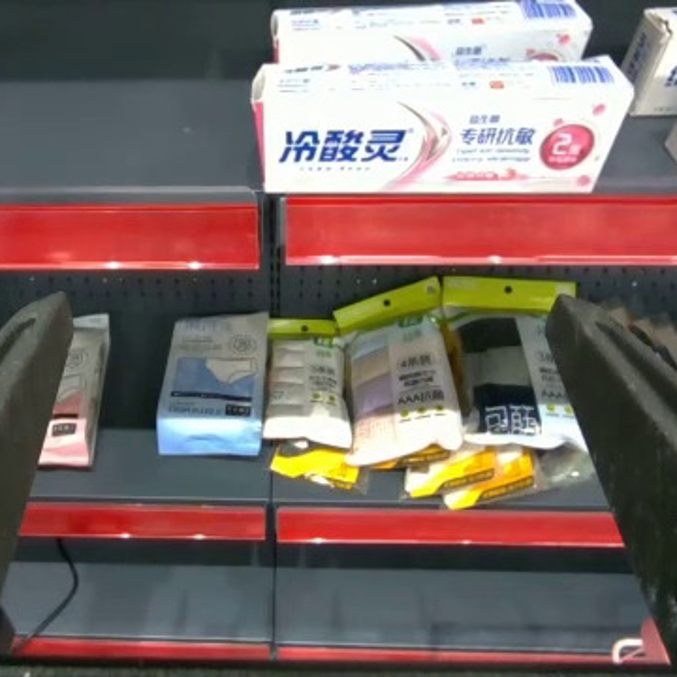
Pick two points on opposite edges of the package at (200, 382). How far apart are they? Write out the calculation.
True span ≈ 11.4 cm
Edge pixels: (164, 381), (262, 385)
Apparent span = √((262 − 164)² + (385 − 381)²) = 98 px
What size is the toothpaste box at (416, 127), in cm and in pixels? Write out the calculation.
True span ≈ 18.8 cm
Edge pixels: (259, 131), (622, 123)
Apparent span = √((622 − 259)² + (131 − 123)²) = 363 px
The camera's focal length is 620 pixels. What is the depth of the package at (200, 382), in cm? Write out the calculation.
Depth = focal length × true span ÷ apparent span = 620 × 11.4 ÷ 98 = 72.1 cm
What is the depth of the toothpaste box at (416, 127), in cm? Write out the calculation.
Depth = focal length × true span ÷ apparent span = 620 × 18.8 ÷ 363 = 32.1 cm
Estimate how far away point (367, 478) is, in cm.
69.8
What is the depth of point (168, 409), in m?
0.708
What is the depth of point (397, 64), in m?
0.334
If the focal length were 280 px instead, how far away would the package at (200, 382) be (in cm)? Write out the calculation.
Depth = focal length × true span ÷ apparent span = 280 × 11.4 ÷ 98 = 32.6 cm
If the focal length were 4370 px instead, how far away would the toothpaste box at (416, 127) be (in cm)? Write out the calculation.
Depth = focal length × true span ÷ apparent span = 4370 × 18.8 ÷ 363 = 226.3 cm
